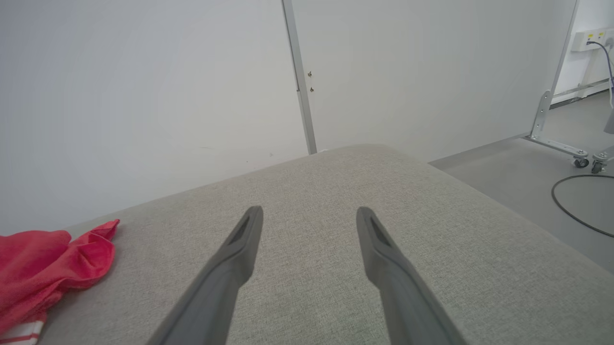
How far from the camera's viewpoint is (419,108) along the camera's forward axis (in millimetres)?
767

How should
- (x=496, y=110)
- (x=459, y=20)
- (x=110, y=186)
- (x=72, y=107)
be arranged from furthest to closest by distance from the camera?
(x=496, y=110), (x=459, y=20), (x=110, y=186), (x=72, y=107)

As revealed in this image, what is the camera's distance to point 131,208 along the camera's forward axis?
395 mm

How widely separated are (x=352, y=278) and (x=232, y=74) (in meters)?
0.480

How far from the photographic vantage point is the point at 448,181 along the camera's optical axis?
0.321 metres

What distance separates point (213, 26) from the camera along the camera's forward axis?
1.553ft

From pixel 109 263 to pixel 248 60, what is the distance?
44.3cm

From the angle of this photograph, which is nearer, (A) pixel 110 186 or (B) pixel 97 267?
(B) pixel 97 267

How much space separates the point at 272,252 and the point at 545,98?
1.330 m

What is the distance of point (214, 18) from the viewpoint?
46.8 cm

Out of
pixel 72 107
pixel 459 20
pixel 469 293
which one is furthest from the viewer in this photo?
pixel 459 20

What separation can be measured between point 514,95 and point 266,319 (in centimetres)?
116.2

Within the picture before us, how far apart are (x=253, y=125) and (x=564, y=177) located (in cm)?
115.0

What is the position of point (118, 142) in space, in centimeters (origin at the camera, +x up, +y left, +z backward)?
(6.4, 39.9, -49.7)

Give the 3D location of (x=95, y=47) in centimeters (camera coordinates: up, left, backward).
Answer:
(23.2, 39.2, -42.4)

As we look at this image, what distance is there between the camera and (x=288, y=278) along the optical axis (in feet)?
0.719

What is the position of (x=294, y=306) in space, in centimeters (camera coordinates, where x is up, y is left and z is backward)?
(-11.1, 1.0, -19.7)

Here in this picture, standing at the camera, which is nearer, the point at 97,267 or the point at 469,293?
the point at 469,293

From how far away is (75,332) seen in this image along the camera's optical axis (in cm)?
19.8

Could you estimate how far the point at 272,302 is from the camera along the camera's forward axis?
0.664 feet

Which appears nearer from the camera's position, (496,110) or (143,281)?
(143,281)

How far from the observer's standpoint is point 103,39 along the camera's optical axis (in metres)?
0.424

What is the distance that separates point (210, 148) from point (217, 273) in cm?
53.4
